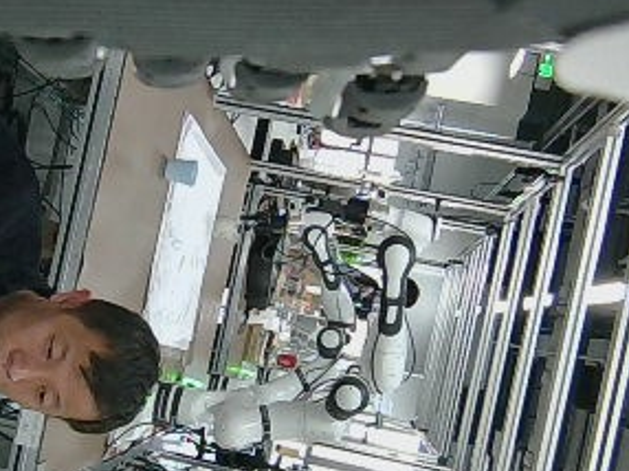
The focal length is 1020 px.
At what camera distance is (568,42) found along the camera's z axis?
10.2 centimetres

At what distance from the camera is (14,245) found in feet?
4.19

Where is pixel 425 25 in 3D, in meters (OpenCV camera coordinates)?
(0.011, -0.021, 0.105)

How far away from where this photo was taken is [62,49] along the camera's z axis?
0.430 ft

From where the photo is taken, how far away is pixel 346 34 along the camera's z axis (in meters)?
0.11

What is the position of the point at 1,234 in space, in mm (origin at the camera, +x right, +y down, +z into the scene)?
(-393, -3, 1246)

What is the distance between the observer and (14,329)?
115.9 cm

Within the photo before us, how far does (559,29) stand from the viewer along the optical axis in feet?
0.31

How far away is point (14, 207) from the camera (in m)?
1.27

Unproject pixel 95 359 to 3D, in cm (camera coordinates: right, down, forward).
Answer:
(-25.1, 14.3, 114.5)

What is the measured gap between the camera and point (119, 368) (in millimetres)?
1148

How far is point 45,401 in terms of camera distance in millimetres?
1163
